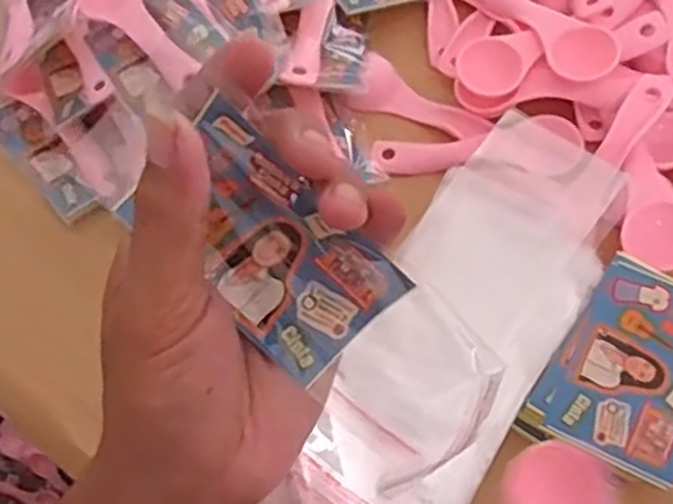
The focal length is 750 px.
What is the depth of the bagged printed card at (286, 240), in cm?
26.0
